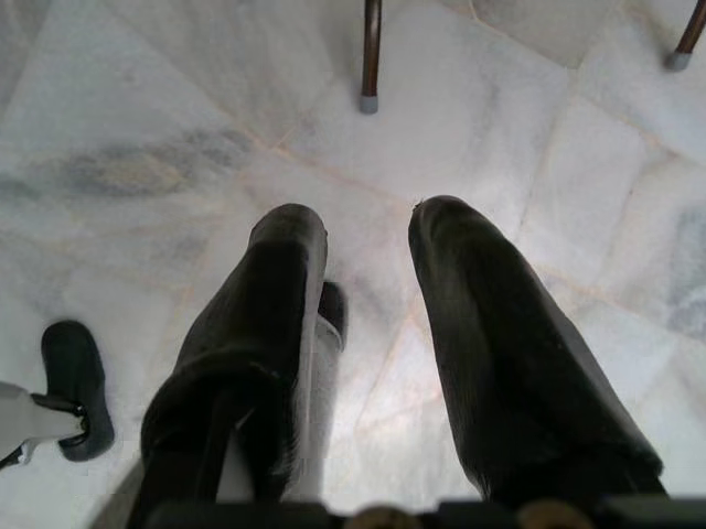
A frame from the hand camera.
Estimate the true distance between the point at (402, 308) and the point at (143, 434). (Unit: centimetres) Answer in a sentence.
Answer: Taking depth into account, the point at (402, 308) and the point at (143, 434) are 58.5 centimeters apart.
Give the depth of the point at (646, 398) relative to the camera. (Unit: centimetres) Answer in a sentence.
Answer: The distance from the camera to the point at (646, 398) is 68.3 centimeters.
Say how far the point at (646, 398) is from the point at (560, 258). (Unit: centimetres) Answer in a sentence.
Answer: The 3D distance between the point at (646, 398) and the point at (560, 258) comes to 26.2 centimeters.
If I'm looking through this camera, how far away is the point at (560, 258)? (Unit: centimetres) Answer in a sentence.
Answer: In this image, the depth of the point at (560, 258) is roughly 66.0 centimeters.
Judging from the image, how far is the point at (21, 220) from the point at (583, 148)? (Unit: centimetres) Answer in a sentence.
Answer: A string stretched from the point at (21, 220) to the point at (583, 148) would measure 80.3 centimeters.
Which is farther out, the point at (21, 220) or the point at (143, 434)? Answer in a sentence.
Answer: Ranking the point at (21, 220) and the point at (143, 434) by depth, the farther comes out as the point at (21, 220).
